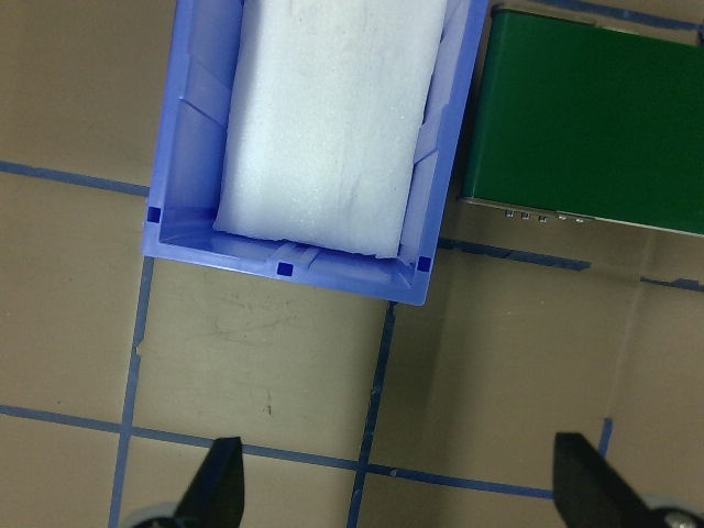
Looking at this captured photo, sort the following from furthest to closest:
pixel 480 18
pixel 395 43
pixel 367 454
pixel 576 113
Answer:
1. pixel 367 454
2. pixel 395 43
3. pixel 576 113
4. pixel 480 18

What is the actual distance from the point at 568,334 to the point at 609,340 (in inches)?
1.69

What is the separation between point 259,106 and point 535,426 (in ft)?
1.346

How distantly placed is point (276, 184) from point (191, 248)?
122mm

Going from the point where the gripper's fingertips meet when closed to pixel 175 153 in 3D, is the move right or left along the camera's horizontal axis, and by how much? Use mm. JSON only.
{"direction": "left", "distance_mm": 137}

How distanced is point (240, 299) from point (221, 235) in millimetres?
76

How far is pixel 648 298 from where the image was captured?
0.506 meters

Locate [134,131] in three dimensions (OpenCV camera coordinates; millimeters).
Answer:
(-206, -126, 478)

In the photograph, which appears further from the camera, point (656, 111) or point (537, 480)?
point (537, 480)

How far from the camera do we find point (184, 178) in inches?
14.94

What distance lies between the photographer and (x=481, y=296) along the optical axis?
1.647 ft

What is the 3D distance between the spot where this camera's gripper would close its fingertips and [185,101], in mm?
285

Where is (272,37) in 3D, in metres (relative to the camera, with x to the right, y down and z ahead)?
(-0.071, -0.197, 0.441)

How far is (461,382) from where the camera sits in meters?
0.511

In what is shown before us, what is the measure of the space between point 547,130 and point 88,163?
1.355ft

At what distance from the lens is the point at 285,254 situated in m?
0.392

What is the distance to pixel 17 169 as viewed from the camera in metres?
0.480

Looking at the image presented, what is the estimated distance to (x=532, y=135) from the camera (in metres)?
0.414

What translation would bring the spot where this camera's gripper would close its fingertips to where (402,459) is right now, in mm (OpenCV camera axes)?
(35, 139, 359)

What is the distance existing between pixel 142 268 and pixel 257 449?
21.3 cm

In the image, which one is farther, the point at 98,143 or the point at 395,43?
the point at 98,143

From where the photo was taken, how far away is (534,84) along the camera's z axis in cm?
41.1

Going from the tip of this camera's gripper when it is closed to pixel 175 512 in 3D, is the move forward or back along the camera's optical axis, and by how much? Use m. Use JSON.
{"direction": "back", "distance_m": 0.047}

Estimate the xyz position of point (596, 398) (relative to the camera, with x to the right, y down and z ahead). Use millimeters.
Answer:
(245, 135, 517)

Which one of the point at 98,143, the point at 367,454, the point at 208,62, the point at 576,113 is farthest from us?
the point at 367,454

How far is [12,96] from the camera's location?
1.548 ft

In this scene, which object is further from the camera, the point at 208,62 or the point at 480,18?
the point at 208,62
